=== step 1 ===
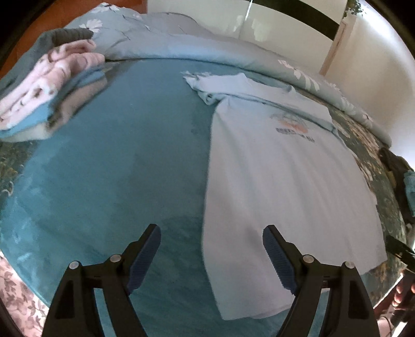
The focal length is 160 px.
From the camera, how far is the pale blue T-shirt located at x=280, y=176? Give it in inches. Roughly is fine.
7 inches
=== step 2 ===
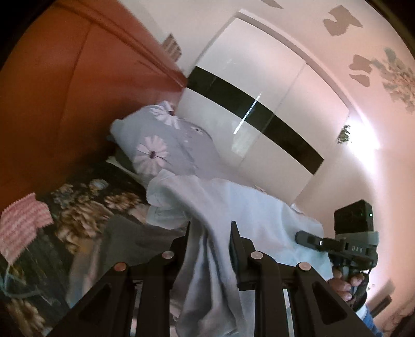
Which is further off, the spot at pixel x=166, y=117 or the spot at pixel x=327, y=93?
The spot at pixel x=327, y=93
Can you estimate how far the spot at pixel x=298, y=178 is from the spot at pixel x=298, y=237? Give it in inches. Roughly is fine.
85 inches
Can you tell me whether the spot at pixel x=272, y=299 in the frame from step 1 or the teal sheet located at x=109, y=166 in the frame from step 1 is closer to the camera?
The spot at pixel x=272, y=299 in the frame from step 1
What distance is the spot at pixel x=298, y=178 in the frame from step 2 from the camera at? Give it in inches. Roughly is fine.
79 inches
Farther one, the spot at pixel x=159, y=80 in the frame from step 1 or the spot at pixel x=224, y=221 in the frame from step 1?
The spot at pixel x=159, y=80 in the frame from step 1
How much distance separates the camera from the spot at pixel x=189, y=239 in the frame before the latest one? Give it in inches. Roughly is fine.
5 inches
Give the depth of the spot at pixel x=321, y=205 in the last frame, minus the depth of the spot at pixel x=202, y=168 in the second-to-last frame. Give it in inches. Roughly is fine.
100 inches
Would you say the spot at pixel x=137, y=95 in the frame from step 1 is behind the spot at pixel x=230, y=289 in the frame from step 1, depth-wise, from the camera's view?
Yes
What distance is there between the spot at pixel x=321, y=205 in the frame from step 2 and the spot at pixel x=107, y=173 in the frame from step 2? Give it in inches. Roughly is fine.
140 inches
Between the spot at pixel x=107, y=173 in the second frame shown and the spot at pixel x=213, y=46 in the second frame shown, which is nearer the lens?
The spot at pixel x=107, y=173 in the second frame shown
